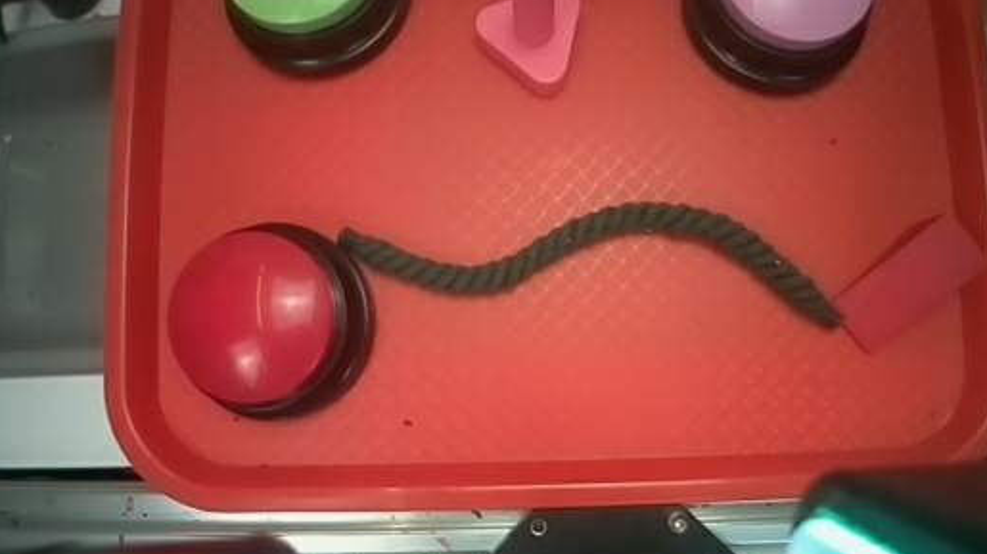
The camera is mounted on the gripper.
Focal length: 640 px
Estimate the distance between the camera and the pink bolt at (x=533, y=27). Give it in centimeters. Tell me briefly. Roughly 26.9 centimeters.
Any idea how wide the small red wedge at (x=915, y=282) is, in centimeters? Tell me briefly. It's about 3.3 centimeters across.
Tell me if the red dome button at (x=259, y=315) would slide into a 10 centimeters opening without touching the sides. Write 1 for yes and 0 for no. 1
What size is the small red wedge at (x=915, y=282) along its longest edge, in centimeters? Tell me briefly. It comes to about 6.7 centimeters.
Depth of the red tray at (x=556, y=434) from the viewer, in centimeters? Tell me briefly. It's about 28.8 centimeters away.
